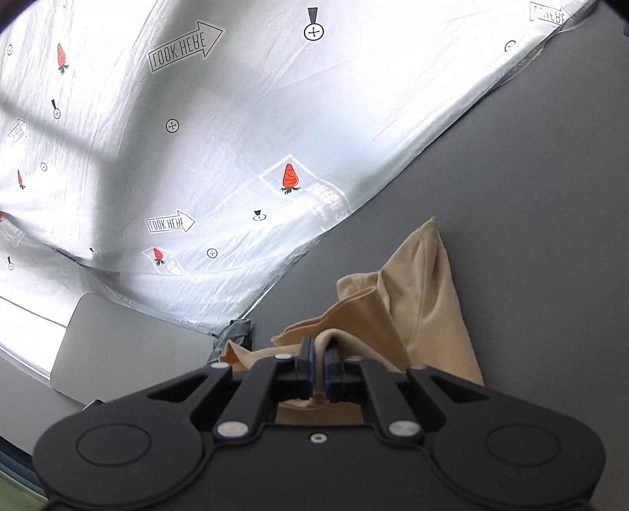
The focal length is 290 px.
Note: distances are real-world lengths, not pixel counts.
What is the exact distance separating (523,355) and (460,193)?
0.804 ft

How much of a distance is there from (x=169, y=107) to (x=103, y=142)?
203 millimetres

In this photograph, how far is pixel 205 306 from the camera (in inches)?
36.10

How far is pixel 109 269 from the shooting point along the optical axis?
2.661ft

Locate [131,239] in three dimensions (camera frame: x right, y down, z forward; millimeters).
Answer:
(-525, -90, 687)

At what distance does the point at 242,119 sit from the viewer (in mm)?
418

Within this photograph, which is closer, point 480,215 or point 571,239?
point 571,239

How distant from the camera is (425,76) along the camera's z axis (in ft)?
1.163

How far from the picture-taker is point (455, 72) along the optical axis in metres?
0.348

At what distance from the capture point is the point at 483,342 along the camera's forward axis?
0.263 m

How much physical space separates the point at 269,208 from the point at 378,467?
58.1 cm

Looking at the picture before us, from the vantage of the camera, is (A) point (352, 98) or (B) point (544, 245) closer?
(B) point (544, 245)

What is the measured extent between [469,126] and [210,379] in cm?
50.8

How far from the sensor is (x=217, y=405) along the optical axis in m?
0.076

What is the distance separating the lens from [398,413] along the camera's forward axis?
63 mm

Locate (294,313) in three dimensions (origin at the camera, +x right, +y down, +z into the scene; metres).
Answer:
(-0.059, 0.090, 0.643)

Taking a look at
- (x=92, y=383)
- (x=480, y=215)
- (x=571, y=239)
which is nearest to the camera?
(x=571, y=239)
